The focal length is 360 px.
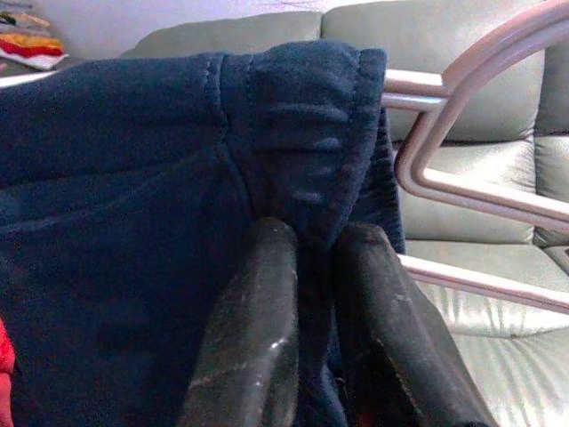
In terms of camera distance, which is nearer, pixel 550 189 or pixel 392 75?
pixel 392 75

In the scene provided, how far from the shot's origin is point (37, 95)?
102mm

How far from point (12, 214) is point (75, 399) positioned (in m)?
0.076

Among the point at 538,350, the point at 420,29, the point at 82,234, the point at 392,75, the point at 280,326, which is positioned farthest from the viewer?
the point at 420,29

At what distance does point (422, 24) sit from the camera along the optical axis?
79.4 centimetres

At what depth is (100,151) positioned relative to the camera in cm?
10.4

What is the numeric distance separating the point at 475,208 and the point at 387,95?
0.058 meters

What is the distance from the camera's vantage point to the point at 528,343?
1.819 feet

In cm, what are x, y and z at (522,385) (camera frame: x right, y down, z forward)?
(31.9, 23.1, 48.5)

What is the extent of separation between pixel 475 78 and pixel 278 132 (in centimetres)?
5.2

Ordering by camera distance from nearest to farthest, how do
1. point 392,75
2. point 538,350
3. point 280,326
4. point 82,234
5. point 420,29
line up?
1. point 280,326
2. point 392,75
3. point 82,234
4. point 538,350
5. point 420,29

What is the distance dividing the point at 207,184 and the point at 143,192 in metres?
0.020

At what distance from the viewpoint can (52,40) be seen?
102.8 cm

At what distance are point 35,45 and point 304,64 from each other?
1216mm

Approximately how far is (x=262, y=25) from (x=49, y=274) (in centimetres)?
87.1

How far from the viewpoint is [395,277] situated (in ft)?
0.222

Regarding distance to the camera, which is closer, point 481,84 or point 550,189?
point 481,84

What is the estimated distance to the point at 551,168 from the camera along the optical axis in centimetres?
81.7

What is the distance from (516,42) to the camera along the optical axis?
0.085 m

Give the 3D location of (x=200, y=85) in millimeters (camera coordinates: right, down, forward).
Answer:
(-22, -33, 92)

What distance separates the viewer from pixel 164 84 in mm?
94

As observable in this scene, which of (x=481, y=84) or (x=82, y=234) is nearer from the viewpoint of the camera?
(x=481, y=84)

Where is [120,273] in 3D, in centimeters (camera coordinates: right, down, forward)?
(-5.4, 1.9, 11.7)
